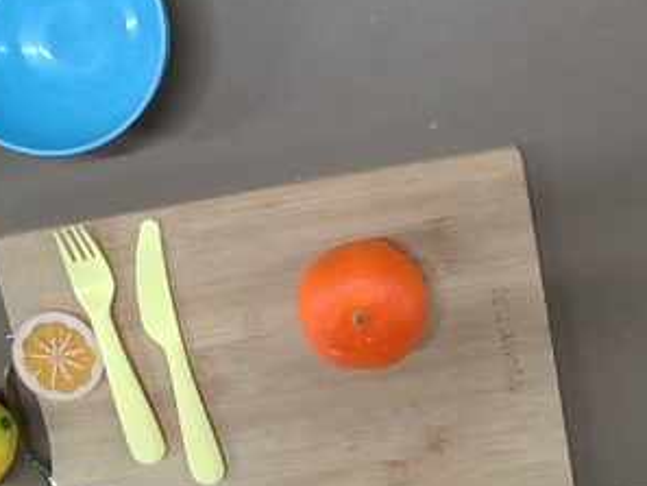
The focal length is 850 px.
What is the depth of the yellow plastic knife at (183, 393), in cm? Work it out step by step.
Real span: about 17.0 cm
Edge pixels: (139, 232), (208, 485)
Span in pixels = sqrt((208 - 139)^2 + (485 - 232)^2) = 262 px
Distance = focal length * real span / span in pixels = 850 * 17.0 / 262 = 55.2 cm
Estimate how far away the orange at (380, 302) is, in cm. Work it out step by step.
Real span: about 7.3 cm
Edge pixels: (299, 302), (428, 302)
Span in pixels = 428 - 299 = 129 px
Distance = focal length * real span / span in pixels = 850 * 7.3 / 129 = 48.1 cm
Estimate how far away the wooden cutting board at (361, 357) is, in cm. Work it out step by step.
Real span: about 32.7 cm
Edge pixels: (42, 411), (547, 327)
Span in pixels = sqrt((547 - 42)^2 + (411 - 327)^2) = 512 px
Distance = focal length * real span / span in pixels = 850 * 32.7 / 512 = 54.3 cm
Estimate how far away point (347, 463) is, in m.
0.55
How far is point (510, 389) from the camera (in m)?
0.54
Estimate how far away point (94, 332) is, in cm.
52.5
